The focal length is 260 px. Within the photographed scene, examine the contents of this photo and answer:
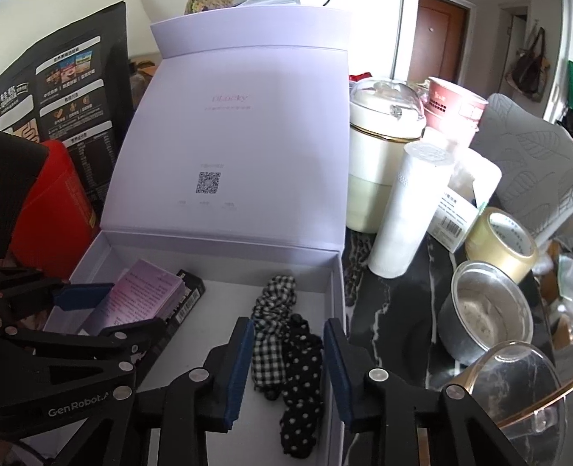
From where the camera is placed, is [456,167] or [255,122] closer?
[255,122]

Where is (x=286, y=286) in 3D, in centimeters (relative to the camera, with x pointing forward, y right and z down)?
(19.5, 0.0, 4.0)

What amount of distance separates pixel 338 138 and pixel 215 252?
13.6 cm

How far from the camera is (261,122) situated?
0.211m

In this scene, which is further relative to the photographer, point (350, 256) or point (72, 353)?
point (350, 256)

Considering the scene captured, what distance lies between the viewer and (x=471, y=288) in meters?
0.200

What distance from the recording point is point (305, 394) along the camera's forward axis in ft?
0.459

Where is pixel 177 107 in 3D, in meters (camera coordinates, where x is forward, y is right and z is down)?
(0.222, -0.106, -0.127)

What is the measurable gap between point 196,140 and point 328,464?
0.256 meters

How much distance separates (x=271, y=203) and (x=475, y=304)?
0.722 ft

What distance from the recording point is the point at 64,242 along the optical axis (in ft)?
0.546

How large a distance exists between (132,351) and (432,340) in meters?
0.232

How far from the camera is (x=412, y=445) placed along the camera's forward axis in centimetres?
4.3

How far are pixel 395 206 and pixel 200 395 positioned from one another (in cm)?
18.9

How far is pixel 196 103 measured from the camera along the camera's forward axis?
221mm

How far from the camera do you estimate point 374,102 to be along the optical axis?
0.199 m

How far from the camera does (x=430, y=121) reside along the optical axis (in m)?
0.272

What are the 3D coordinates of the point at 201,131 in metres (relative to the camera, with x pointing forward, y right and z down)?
(0.213, -0.075, -0.092)

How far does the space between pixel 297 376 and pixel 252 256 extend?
0.315ft

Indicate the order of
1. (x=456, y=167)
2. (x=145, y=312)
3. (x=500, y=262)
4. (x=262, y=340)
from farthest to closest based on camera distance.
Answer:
(x=456, y=167)
(x=500, y=262)
(x=262, y=340)
(x=145, y=312)

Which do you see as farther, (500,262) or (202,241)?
(500,262)

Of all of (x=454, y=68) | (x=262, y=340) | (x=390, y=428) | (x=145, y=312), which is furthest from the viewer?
(x=454, y=68)

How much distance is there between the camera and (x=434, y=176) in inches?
6.51
